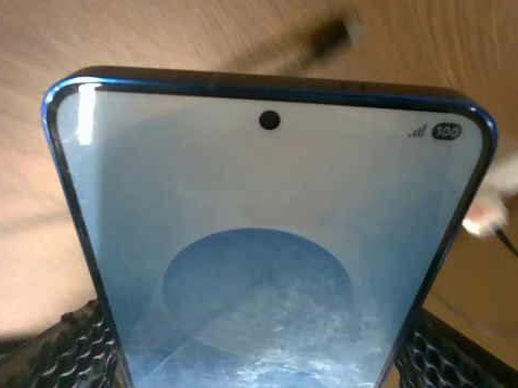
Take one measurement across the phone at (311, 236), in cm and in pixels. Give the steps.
Physical size: about 7.3 cm
Edges: (76, 225), (450, 243)
Size in the image = sqrt((450 - 76)^2 + (243 - 225)^2) = 374 px
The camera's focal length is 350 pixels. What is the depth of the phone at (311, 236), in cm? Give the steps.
Depth = focal length * physical size / size in the image = 350 * 7.3 / 374 = 6.8 cm
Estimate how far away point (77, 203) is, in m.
0.07
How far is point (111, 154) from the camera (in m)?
0.06
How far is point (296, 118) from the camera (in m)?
0.06
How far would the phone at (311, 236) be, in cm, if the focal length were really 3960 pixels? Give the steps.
Depth = focal length * physical size / size in the image = 3960 * 7.3 / 374 = 77.3 cm
